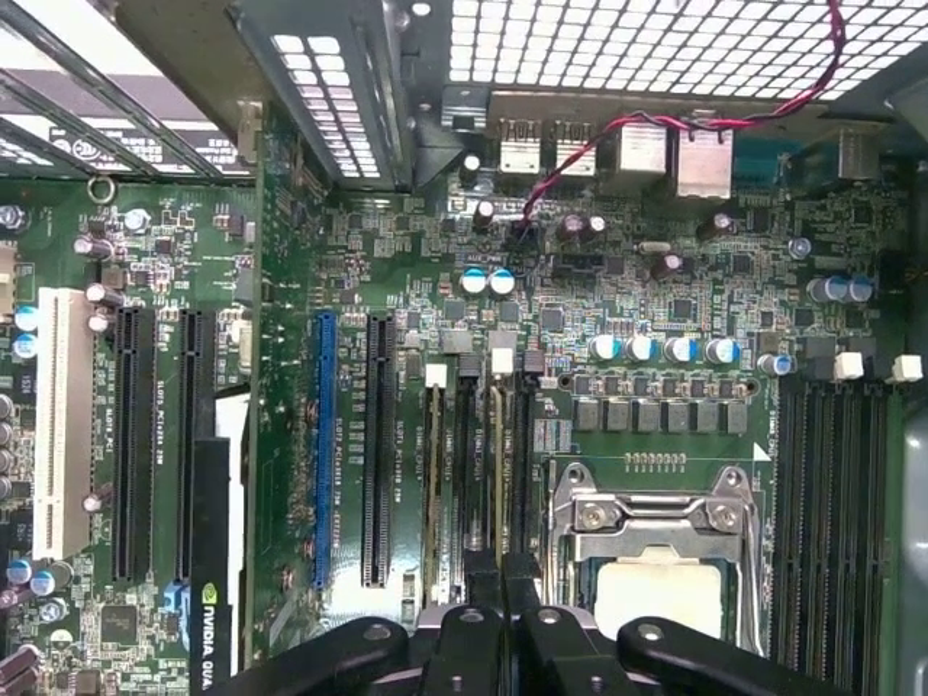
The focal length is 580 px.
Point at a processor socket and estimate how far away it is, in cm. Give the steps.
Position in the image: (660, 567)
Opposite edges: (545, 554), (760, 560)
Span in the image = sqrt((760 - 545)^2 + (560 - 554)^2) = 215 px
Actual span ≈ 7.5 cm
Distance = focal length * actual span / span in the image = 580 * 7.5 / 215 = 20.2 cm
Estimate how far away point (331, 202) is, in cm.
19.6
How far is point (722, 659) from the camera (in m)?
0.089
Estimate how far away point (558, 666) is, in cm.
8.5
